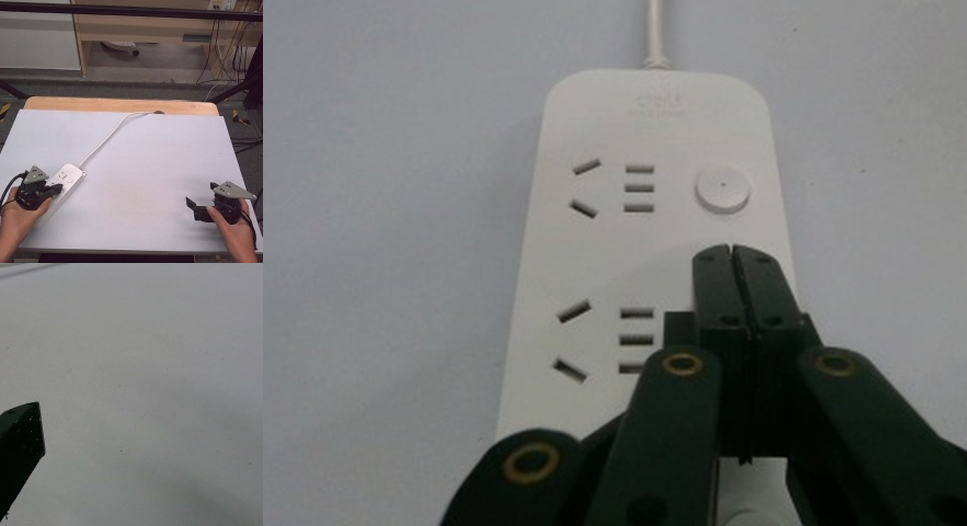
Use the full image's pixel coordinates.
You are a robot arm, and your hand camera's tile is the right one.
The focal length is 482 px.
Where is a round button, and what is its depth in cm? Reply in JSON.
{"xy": [724, 188], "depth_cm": 12.7}
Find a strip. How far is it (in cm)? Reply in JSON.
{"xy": [589, 251], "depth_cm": 11.8}
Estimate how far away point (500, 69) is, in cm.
18.7
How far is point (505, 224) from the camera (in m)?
0.15
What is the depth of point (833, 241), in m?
0.16
